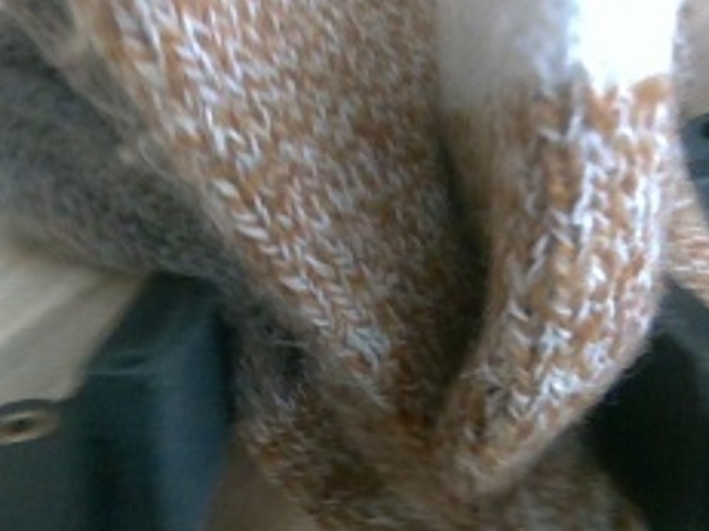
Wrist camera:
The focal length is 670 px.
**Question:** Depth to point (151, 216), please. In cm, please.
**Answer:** 8.1 cm

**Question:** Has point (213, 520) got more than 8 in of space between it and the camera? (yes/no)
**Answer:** no

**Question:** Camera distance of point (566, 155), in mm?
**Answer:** 58 mm

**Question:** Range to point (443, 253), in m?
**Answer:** 0.079 m

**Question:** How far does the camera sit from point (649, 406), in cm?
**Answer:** 7.5 cm

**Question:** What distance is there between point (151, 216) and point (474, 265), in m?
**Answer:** 0.040 m

